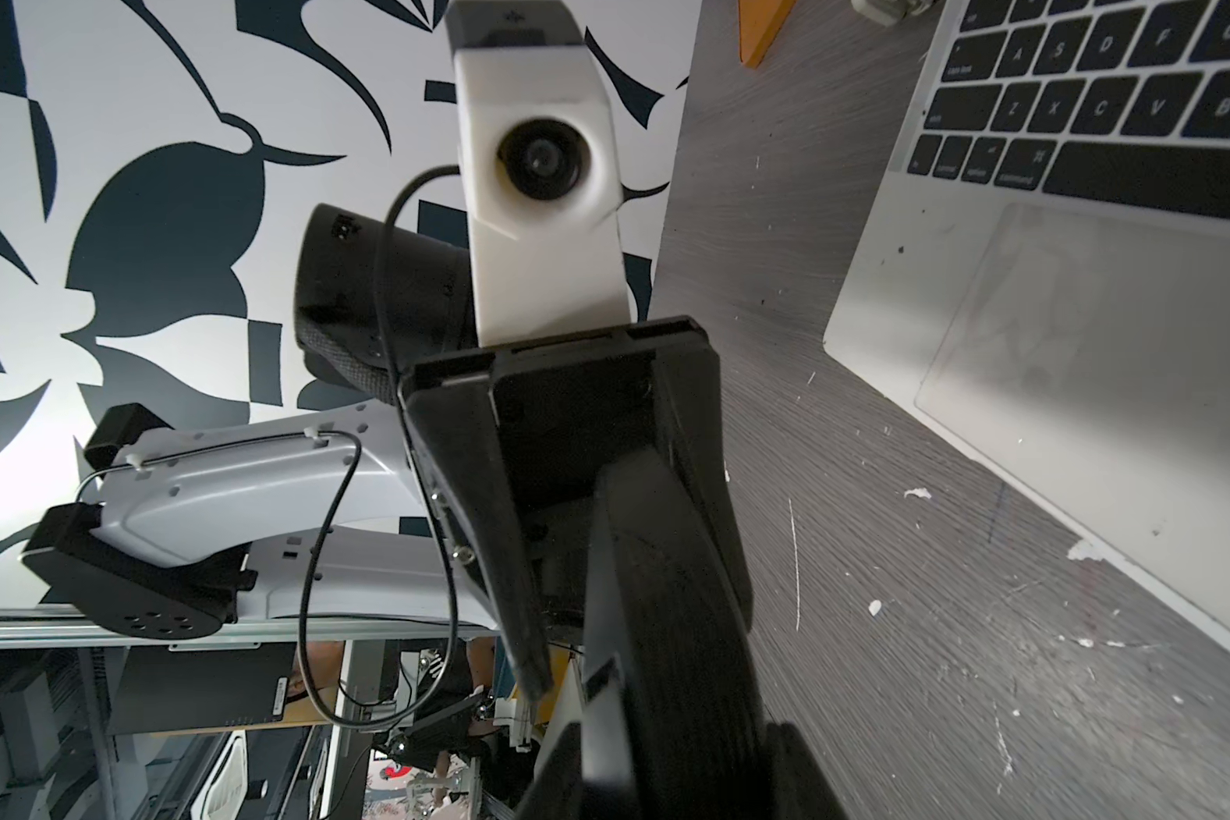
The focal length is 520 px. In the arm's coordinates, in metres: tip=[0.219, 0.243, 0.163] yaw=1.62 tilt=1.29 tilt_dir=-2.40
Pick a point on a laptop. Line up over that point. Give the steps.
Laptop: pixel (1157, 284)
Going straight down, the gripper lands at: (1171, 721)
Error right in the image ≈ 0.033 m (measured parallel to the ground, though from here the point appears left of the landing spot)
Error up in the image ≈ 0.118 m
Image right, in the arm's axes = (cos(yaw), sin(yaw)) = (cos(1.62), sin(1.62)) = (-0.049, 0.999)
Image up, in the arm's axes = (-sin(yaw), cos(yaw)) = (-0.999, -0.049)
Move = error right × image right + error up × image up = 0.033 × (-0.049, 0.999) + 0.118 × (-0.999, -0.049) = (-0.119, 0.027) m
New position = tip + move = (0.219, 0.243) + (-0.119, 0.027) = (0.100, 0.270) m
Length of the move = √((-0.119)² + 0.027²) = 0.122 m
Lined up before the move (within 0.02 m)? 0.122 ≥ 0.02, so no
